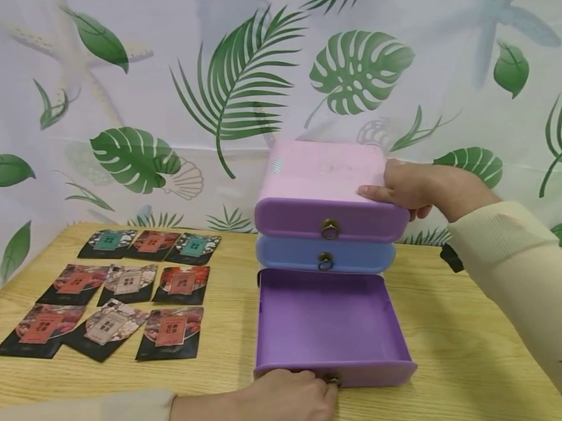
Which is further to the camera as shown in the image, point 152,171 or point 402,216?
point 152,171

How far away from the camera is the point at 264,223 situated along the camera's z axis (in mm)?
444

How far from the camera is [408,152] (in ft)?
1.80

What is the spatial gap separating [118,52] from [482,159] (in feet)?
2.00

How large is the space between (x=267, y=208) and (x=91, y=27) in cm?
35.2

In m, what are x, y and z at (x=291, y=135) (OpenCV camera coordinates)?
(0.019, -0.142, 0.555)

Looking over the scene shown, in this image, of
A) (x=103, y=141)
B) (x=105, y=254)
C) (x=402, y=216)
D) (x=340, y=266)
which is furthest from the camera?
(x=105, y=254)

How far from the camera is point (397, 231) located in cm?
42.5

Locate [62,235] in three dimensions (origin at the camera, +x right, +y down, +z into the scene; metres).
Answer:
(-0.428, 0.055, 0.665)

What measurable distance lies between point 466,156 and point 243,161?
0.39 metres

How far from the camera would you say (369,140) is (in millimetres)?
548

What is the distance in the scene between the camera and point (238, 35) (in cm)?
45.1

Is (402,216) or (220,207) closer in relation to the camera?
(402,216)

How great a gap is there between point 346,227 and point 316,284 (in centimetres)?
16.0

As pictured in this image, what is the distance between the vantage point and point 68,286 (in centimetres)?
55.1

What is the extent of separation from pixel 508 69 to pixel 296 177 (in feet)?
1.17

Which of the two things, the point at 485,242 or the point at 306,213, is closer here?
the point at 485,242

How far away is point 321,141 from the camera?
555 millimetres

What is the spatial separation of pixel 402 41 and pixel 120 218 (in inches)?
24.37

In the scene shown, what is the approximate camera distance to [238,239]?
25.99 inches

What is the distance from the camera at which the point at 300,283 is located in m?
0.54

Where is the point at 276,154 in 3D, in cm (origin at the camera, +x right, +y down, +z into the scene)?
(-0.7, -10.0, 52.4)

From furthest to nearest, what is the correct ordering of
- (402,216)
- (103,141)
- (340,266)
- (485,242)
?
(103,141), (340,266), (402,216), (485,242)
